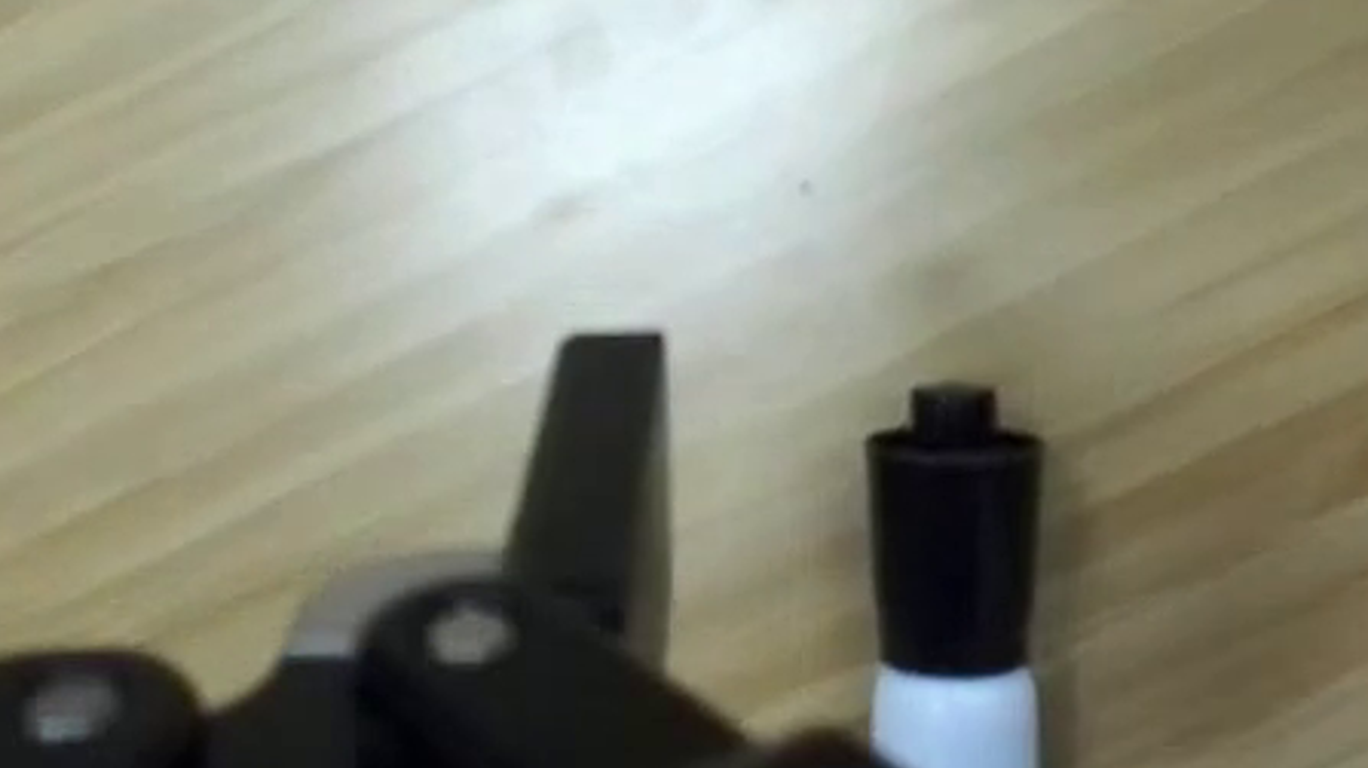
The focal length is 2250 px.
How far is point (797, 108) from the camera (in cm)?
23.6
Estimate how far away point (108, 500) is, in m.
0.247
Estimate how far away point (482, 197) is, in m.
0.240
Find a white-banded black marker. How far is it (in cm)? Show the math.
Pixel: (956, 475)
Edge pixels: (876, 616), (1029, 616)
Apparent span = 1029 − 876 = 153 px
Real span ≈ 1.5 cm
Distance from the camera = focal length × real span ÷ apparent span = 2250 × 1.5 ÷ 153 = 22.1 cm
